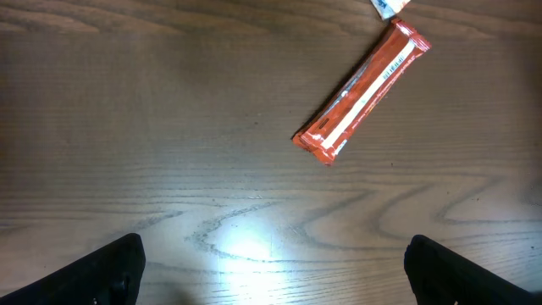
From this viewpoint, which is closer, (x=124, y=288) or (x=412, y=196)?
(x=124, y=288)

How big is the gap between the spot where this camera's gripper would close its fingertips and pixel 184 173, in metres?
0.211

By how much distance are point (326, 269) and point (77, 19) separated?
370 mm

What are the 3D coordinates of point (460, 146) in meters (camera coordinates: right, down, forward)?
(0.244, -0.009, 0.355)

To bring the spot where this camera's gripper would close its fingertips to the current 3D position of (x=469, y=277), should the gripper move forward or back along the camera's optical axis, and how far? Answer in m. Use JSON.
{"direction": "back", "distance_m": 0.029}

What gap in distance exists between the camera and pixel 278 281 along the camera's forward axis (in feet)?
1.056

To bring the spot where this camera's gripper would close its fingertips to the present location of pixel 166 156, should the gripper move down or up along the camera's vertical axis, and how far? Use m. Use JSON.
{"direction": "up", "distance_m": 0.031}

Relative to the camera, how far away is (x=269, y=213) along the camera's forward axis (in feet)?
1.017

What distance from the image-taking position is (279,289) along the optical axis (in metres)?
0.323

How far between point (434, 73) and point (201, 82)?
27.8 centimetres

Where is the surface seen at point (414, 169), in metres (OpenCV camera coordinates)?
(0.178, 0.021, 0.344)

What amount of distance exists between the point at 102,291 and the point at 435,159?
0.375 m

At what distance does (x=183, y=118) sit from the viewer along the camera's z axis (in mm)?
279

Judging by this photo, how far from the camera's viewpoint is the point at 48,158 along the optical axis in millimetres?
257

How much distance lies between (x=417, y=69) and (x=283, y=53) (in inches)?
6.59

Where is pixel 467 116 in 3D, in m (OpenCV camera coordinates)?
(0.251, -0.048, 0.352)

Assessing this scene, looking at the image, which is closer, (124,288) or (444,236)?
(124,288)

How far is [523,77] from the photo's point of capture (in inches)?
14.39

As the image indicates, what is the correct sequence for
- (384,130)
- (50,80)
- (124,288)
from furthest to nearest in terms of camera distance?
(384,130) → (50,80) → (124,288)

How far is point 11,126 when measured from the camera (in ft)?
0.813

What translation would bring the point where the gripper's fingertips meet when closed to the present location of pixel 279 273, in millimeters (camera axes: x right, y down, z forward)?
(9, 107, 226)

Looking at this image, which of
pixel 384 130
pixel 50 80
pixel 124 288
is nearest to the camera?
pixel 124 288

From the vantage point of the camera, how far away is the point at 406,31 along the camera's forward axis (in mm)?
292

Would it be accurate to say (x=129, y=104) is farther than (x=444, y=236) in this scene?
No

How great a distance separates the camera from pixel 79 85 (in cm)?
25.6

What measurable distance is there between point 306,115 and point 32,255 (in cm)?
30.8

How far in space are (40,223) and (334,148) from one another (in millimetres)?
302
